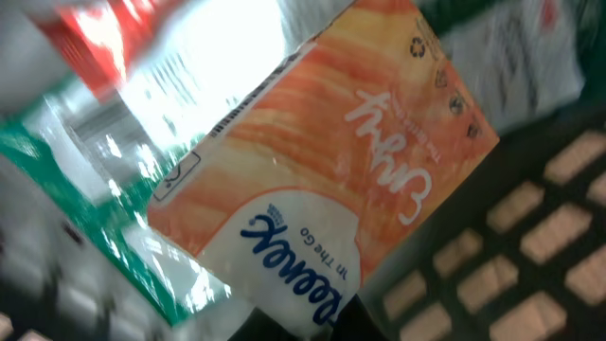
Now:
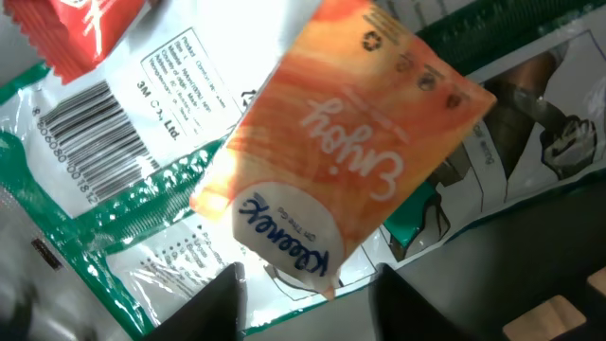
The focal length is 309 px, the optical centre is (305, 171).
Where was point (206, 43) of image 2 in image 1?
[196, 57]
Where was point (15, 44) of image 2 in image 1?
[44, 64]
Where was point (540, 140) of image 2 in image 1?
moved
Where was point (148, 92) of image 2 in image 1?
[152, 98]
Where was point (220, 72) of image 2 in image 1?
[208, 78]
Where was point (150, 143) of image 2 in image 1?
[155, 135]
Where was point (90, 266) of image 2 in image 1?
[108, 240]
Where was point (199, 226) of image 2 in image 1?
hidden
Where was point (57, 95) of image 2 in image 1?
[78, 101]
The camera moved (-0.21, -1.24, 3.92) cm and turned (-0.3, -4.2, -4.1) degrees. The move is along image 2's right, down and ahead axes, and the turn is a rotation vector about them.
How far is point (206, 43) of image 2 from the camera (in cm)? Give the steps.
Match in image 1: (196, 57)
Lens distortion: small
Corrected for the turn = (196, 57) rotated by (0.3, 4.2, 4.1) degrees = (229, 51)
Disparity in x = 229 − 206 = 23 px
Pixels from centre = 229 − 305 = -76 px
Depth = (focal length × move right − pixels from centre × move ahead) / disparity = (309 × (-0.21) − (-76) × 3.92) / 23 = (-64.89 − (-297.92)) / 23 = 233.03 / 23 = 10.1 cm
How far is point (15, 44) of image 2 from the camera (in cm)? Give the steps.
Match in image 1: (44, 64)
Lens distortion: small
Corrected for the turn = (44, 64) rotated by (0.3, 4.2, 4.1) degrees = (88, 51)
Disparity in x = 88 − 15 = 73 px
Pixels from centre = 88 − 305 = -217 px
Depth = (focal length × move right − pixels from centre × move ahead) / disparity = (309 × (-0.21) − (-217) × 3.92) / 73 = (-64.89 − (-850.64)) / 73 = 785.75 / 73 = 10.8 cm
